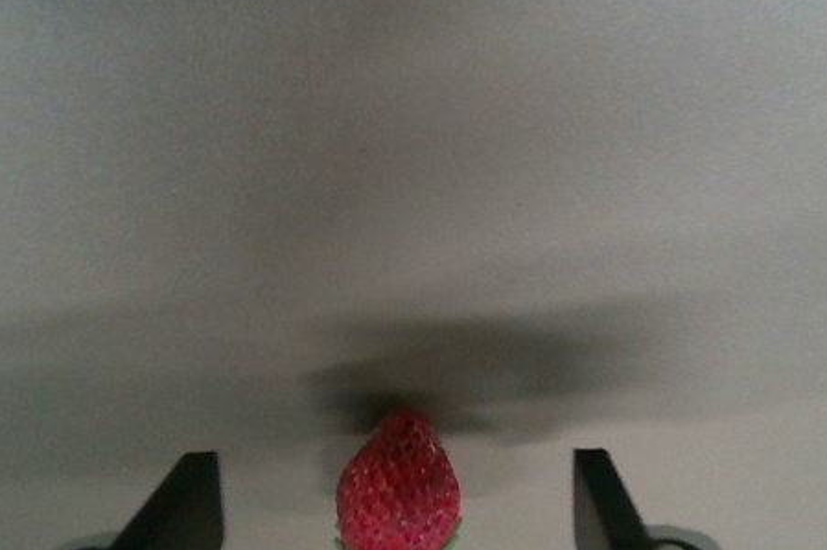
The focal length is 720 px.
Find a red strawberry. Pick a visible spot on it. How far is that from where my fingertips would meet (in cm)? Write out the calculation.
Where the fingertips would meet: pixel (397, 475), depth: about 16.4 cm
Red strawberry: pixel (396, 488), depth: about 15.8 cm
Ahead = object depth - fingertip depth = 15.8 - 16.4 = -0.6 cm
Right of the fingertips: about 0.0 cm
Down from the fingertips: about 0.1 cm
Total distance = sqrt(ahead^2 + right^2 + down^2) = sqrt((-0.6)^2 + 0.0^2 + 0.1^2) = 0.6 cm
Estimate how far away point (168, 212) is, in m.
0.15
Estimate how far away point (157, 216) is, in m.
0.15
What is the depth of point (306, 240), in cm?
15.2
